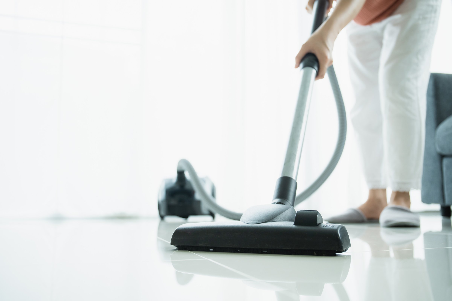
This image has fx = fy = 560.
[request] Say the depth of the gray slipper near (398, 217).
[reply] 164.2 cm
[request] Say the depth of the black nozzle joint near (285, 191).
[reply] 125.6 cm
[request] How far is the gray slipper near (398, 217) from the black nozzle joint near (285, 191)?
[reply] 54.9 cm
